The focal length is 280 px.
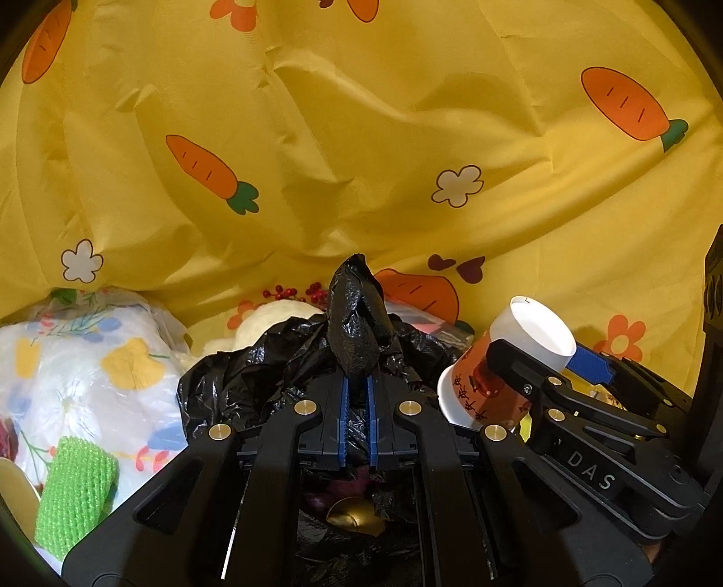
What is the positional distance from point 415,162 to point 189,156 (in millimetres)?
284

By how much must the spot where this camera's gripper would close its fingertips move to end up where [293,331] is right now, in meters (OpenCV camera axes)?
(-0.055, 0.003, 0.103)

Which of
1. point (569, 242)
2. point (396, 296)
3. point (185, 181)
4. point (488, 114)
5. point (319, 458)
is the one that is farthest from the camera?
point (396, 296)

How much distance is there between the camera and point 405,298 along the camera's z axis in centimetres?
42.9

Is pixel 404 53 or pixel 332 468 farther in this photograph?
pixel 404 53

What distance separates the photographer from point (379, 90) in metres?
0.24

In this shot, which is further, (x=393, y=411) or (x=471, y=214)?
(x=471, y=214)

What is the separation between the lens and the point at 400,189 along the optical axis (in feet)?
1.01

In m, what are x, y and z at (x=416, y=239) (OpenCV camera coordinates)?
(0.078, -0.064, 0.356)

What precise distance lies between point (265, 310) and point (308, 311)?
5.4 cm

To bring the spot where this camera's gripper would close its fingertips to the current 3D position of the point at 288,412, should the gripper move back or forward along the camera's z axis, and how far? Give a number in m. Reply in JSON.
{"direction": "back", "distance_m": 0.057}

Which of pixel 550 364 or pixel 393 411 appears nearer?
pixel 393 411

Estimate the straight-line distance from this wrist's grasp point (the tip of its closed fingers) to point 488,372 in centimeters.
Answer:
7.4

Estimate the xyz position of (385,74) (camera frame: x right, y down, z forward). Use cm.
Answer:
(2.9, -22.5, 22.6)

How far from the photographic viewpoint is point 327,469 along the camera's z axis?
0.206 feet

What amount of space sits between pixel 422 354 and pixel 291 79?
34.8cm

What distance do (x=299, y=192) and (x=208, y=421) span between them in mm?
268

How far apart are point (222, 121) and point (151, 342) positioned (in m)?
0.26

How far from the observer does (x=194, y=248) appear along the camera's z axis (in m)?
0.37

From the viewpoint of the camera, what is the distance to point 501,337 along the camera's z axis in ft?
0.44

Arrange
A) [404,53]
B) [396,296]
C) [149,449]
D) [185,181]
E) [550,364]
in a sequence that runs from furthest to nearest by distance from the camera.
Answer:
1. [396,296]
2. [185,181]
3. [404,53]
4. [149,449]
5. [550,364]

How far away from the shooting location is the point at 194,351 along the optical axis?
0.40m

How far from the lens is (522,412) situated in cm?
12.7

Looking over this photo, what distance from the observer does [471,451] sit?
6.3cm

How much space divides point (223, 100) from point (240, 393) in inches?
11.22

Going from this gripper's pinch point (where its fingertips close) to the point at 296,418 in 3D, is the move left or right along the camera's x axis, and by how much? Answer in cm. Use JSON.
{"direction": "left", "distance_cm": 1.7}

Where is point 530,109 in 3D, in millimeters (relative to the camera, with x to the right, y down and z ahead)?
(196, -202, 218)
